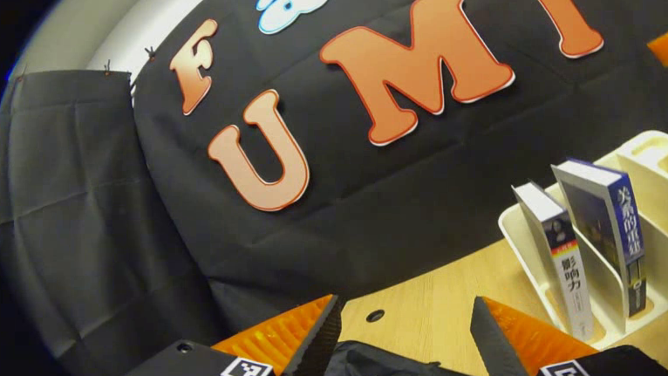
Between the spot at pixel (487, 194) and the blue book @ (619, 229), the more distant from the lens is the spot at pixel (487, 194).
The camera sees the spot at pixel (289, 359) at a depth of 8.9 cm.
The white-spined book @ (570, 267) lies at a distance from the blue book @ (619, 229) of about 7.9 cm.
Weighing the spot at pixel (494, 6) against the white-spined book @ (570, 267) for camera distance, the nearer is the white-spined book @ (570, 267).
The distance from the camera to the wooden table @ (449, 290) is 58.8 cm.
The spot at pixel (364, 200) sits 69.8 cm from the camera.
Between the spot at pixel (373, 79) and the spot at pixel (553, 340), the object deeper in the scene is the spot at pixel (373, 79).
